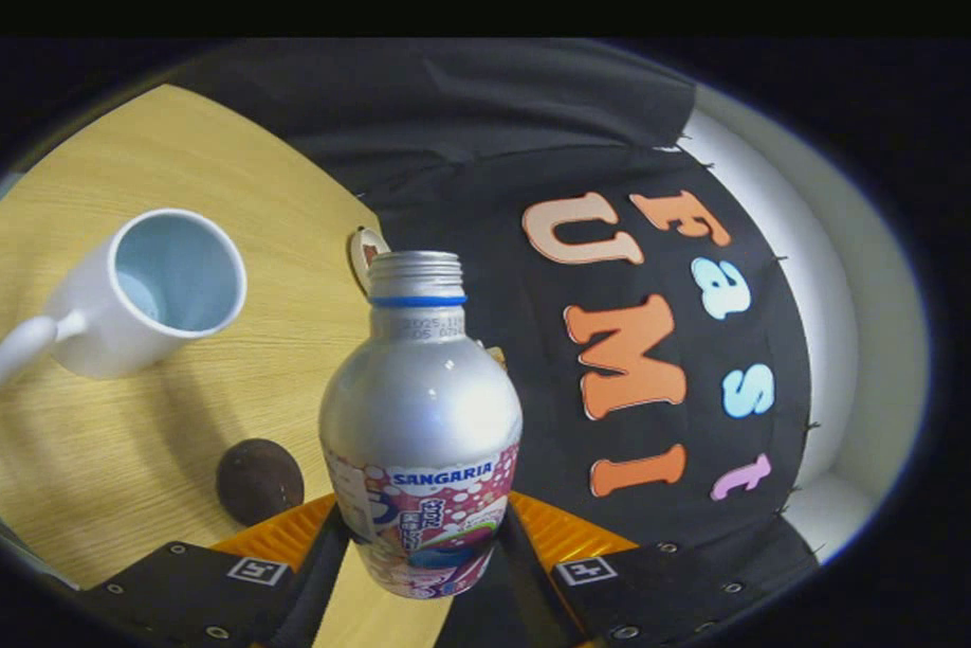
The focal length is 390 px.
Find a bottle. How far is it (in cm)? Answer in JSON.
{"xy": [422, 416], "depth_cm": 8.6}
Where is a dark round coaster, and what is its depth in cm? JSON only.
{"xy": [258, 466], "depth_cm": 27.2}
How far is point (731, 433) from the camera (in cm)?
74.2
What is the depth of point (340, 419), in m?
0.092
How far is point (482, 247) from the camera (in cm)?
94.5
